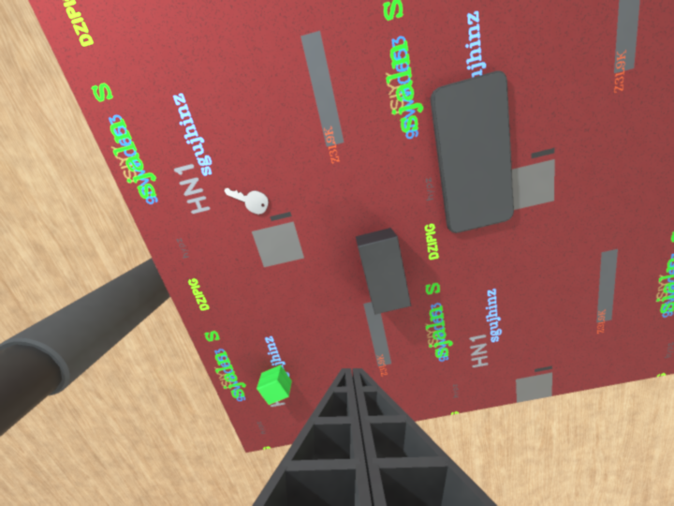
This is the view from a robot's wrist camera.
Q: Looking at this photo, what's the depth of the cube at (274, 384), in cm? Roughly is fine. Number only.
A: 35
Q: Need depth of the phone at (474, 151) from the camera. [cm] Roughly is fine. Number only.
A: 29
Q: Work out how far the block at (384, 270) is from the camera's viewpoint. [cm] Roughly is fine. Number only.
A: 30
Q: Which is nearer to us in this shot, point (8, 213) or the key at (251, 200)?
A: key at (251, 200)
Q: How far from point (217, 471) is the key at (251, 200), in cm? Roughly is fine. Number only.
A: 181
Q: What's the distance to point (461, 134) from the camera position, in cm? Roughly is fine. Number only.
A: 28
